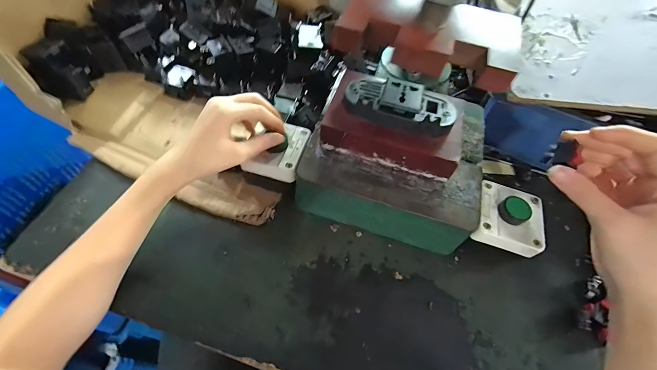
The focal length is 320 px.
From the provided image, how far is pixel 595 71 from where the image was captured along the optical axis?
0.322 m

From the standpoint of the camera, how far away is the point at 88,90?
1.411 ft

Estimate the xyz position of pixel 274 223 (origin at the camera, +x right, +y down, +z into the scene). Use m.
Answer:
(-0.064, 0.045, 0.368)

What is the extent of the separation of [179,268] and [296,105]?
25.1 cm

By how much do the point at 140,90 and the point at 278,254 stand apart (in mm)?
315

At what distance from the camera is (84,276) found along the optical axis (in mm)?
267

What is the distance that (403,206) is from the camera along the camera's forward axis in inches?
13.05

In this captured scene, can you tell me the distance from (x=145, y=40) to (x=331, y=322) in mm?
445

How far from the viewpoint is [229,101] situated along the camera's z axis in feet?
1.027

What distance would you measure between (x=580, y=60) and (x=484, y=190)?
0.158 m

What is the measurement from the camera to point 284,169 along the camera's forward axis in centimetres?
34.8

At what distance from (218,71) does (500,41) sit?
13.19 inches

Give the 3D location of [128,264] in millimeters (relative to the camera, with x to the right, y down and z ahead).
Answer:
(-195, 77, 300)

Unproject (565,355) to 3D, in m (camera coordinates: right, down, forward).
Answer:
(0.229, 0.165, 0.322)

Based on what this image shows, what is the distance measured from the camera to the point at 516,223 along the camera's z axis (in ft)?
1.090

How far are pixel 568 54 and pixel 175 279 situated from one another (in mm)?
464

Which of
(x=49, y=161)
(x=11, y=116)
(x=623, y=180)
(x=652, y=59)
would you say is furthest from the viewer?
(x=49, y=161)

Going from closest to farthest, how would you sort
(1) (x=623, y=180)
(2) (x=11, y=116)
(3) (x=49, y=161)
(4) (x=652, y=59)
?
(1) (x=623, y=180) → (4) (x=652, y=59) → (2) (x=11, y=116) → (3) (x=49, y=161)

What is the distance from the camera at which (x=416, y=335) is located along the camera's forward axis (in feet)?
1.058

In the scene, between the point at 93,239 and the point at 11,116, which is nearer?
the point at 93,239

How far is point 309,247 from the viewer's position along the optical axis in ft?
1.176

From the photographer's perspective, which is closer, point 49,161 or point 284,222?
point 284,222

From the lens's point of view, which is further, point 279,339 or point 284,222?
point 284,222
